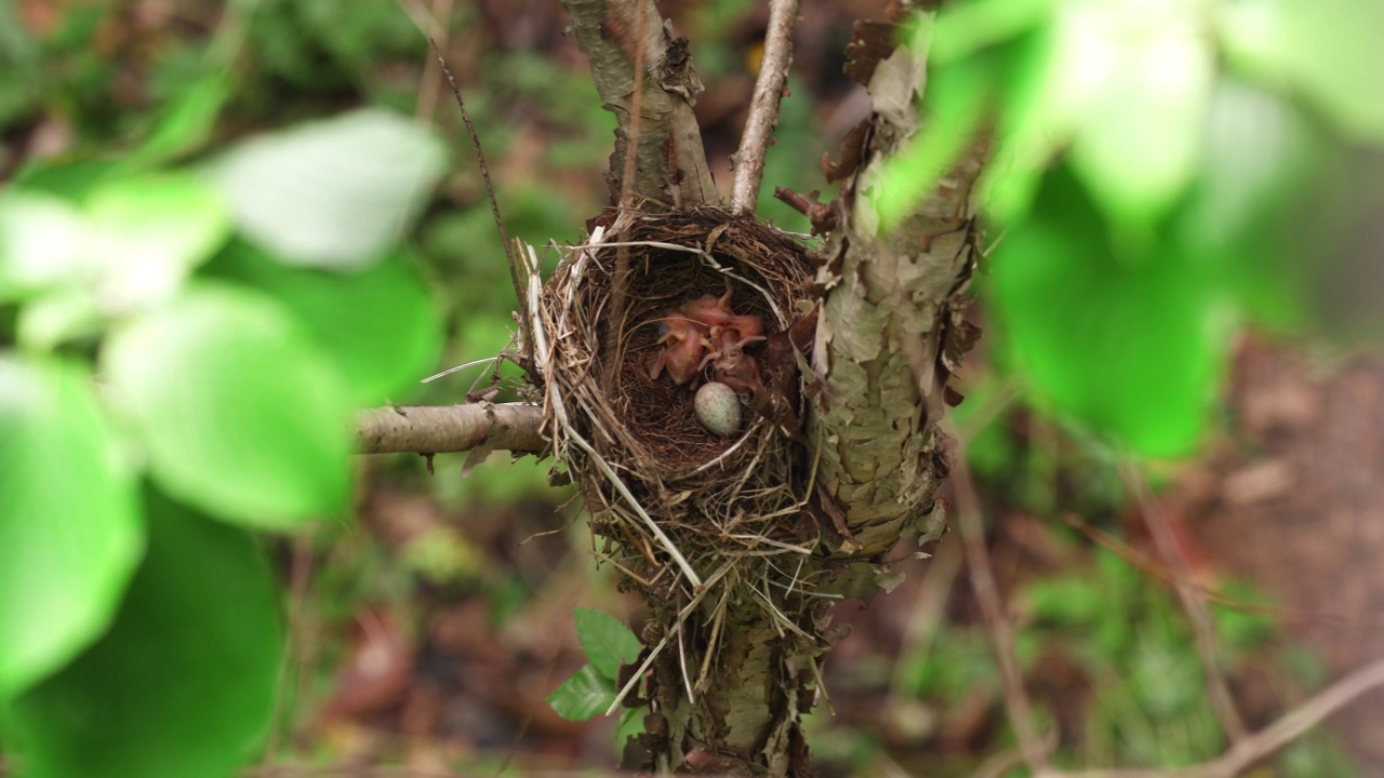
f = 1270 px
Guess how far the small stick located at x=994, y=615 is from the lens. About 51.5 centimetres.
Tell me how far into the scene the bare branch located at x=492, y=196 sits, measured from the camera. About 36.5 centimetres.
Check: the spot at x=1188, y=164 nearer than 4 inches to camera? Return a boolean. False
